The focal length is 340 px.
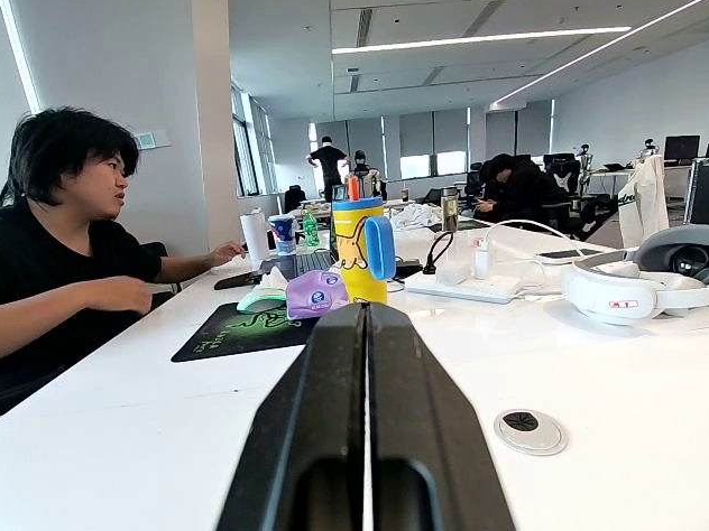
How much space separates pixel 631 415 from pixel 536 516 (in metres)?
0.159

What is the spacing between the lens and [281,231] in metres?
1.243

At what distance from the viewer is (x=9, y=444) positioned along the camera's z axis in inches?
14.13

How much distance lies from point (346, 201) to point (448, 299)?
0.283 metres

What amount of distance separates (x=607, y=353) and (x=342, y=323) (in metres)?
0.464

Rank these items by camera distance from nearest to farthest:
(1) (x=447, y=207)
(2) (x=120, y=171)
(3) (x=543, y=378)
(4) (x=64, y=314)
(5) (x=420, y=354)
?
(5) (x=420, y=354) < (3) (x=543, y=378) < (4) (x=64, y=314) < (2) (x=120, y=171) < (1) (x=447, y=207)

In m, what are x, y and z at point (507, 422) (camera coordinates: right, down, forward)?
(0.142, 0.147, 0.304)

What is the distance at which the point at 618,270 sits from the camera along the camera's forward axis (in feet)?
1.830

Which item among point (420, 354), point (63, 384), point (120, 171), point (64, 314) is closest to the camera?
point (420, 354)

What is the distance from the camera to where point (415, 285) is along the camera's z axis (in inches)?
28.34

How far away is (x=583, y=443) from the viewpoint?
274 mm

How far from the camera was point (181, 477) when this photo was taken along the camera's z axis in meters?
0.290

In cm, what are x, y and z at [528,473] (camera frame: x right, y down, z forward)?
(13.6, 16.3, 25.2)

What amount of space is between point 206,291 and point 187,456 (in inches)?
26.55

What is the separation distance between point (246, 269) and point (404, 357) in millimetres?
1159

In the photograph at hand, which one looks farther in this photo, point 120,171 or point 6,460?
point 120,171

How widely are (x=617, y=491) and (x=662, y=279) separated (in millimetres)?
436

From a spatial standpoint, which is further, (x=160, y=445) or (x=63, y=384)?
(x=63, y=384)

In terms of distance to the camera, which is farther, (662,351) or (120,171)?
(120,171)

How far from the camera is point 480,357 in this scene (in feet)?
1.413

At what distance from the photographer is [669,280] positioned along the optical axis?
19.88 inches

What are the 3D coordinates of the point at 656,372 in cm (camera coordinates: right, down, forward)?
(33.0, 11.7, 35.5)

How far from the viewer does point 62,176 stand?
0.757 meters
